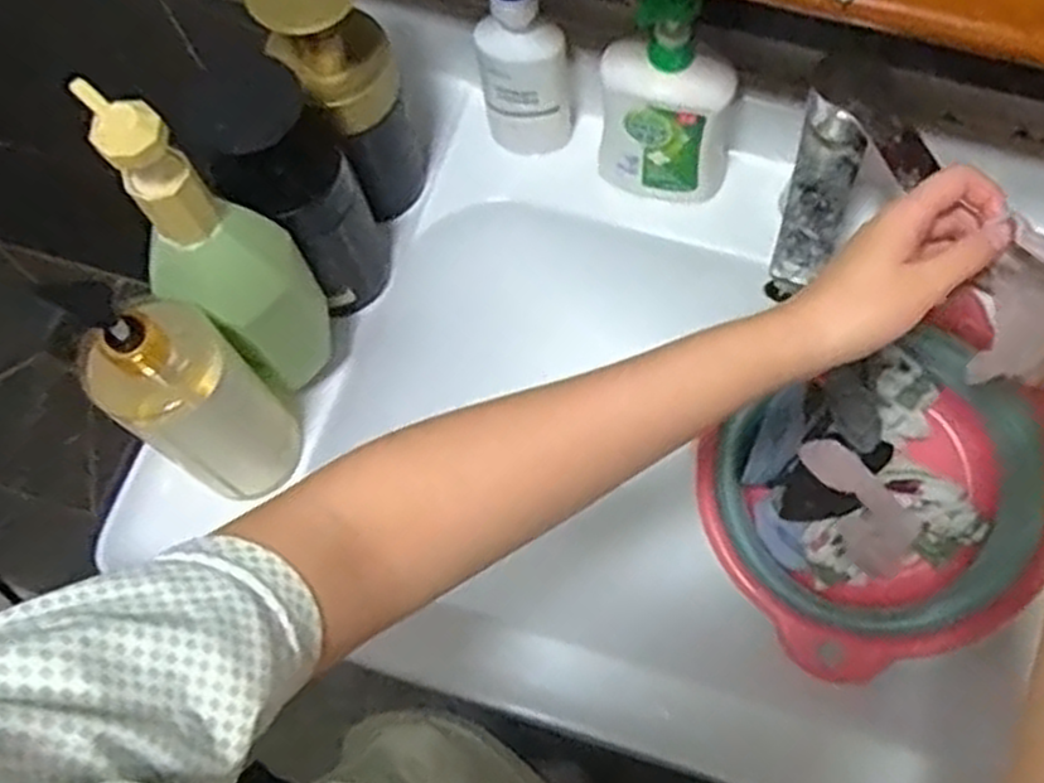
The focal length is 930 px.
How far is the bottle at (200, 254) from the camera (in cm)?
55.1
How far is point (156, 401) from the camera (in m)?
0.531
